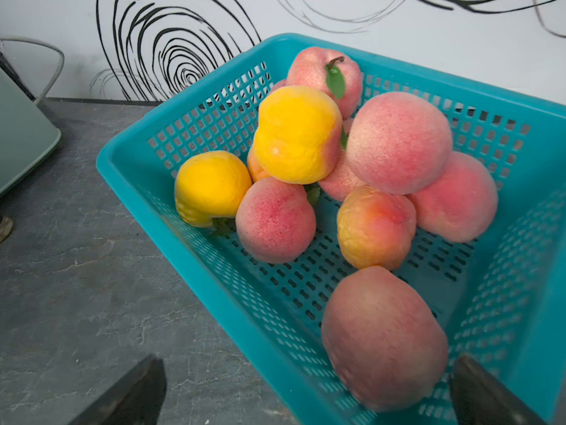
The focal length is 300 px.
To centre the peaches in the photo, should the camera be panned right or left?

right

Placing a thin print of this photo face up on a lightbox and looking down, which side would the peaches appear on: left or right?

right

